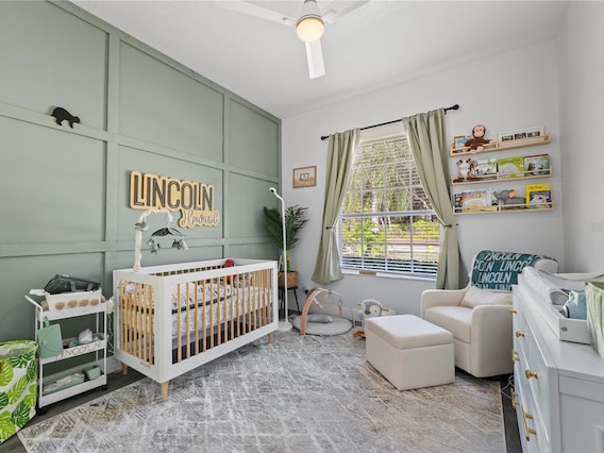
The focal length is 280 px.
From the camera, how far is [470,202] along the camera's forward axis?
2970mm

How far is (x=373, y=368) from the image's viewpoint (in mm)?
2321

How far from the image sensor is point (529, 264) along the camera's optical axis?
2442mm

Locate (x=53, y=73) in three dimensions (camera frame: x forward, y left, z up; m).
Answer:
(1.94, 1.79, 1.10)

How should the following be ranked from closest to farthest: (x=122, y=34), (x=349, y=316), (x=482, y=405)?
1. (x=482, y=405)
2. (x=122, y=34)
3. (x=349, y=316)

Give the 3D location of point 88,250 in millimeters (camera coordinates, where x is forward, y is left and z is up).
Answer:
(2093, 1646, -183)

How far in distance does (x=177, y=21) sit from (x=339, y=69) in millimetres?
1604

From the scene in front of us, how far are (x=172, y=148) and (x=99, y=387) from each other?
2093 mm

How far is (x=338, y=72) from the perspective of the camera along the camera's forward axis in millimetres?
3078

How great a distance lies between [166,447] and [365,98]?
149 inches

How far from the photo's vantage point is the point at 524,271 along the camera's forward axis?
1.79m

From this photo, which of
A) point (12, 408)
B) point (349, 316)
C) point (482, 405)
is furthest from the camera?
point (349, 316)

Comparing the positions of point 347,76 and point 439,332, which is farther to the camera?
point 347,76

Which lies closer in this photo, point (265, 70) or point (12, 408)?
point (12, 408)

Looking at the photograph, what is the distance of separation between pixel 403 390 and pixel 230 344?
1.34 metres

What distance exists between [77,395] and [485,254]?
3459 millimetres

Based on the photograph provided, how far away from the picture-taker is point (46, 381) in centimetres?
185

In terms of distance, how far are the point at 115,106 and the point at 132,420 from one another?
230 centimetres

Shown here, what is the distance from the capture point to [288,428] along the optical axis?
160 centimetres

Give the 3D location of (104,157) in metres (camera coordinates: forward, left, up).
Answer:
(2.21, 1.60, 0.56)

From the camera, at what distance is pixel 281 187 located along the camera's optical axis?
422 cm

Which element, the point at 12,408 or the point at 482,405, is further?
the point at 482,405

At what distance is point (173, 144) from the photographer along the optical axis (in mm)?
2773
